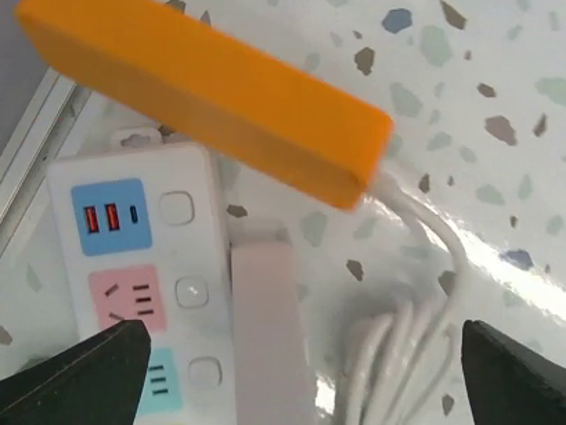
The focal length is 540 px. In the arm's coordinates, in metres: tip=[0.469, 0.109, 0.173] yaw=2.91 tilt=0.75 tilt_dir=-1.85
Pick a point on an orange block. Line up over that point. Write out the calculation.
Orange block: pixel (128, 46)
Spot straight below the gripper: (301, 260)
Offset right in the image: about -0.070 m
Offset up in the image: about 0.096 m
Image right, in the arm's axes = (cos(yaw), sin(yaw)) = (cos(2.91), sin(2.91)) = (-0.973, 0.230)
Image up, in the arm's axes = (-sin(yaw), cos(yaw)) = (-0.230, -0.973)
Move = offset right * image right + offset up * image up = -0.070 * (-0.973, 0.230) + 0.096 * (-0.230, -0.973) = (0.046, -0.110) m
New position = tip + move = (0.469, 0.109) + (0.046, -0.110) = (0.515, -0.001) m
Distance to move = sqrt(0.046^2 + (-0.110)^2) = 0.119 m
Lined up before moving (within 0.02 m)? 0.119 >= 0.02, so no
